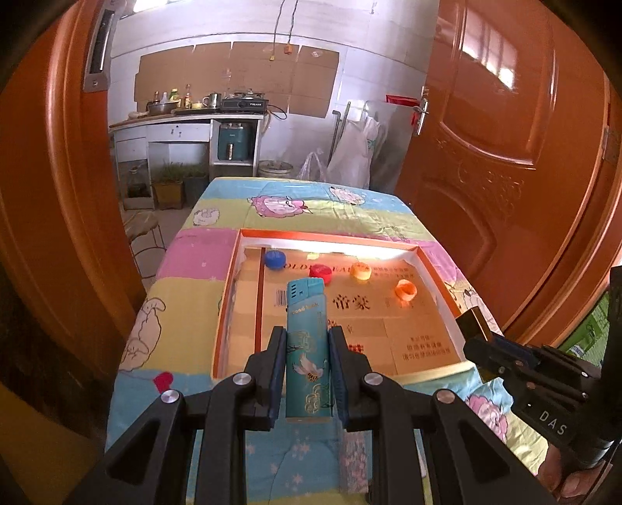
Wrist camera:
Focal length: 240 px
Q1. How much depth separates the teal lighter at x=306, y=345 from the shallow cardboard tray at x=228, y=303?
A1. 13.2 centimeters

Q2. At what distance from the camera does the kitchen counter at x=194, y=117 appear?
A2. 117.9 centimeters

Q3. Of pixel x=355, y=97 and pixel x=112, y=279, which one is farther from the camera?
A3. Pixel x=355, y=97

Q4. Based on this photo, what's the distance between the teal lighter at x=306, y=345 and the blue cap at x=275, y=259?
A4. 21.6 centimeters

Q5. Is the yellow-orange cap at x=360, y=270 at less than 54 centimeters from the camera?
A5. Yes

